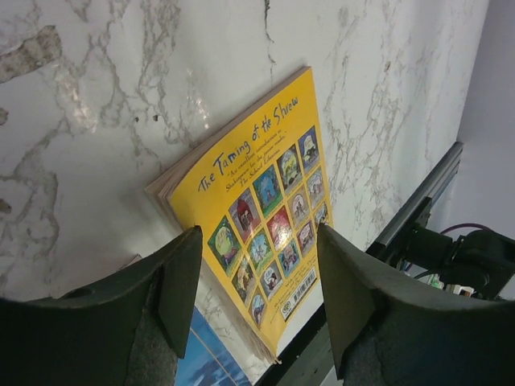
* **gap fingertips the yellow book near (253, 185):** 4.7 centimetres.
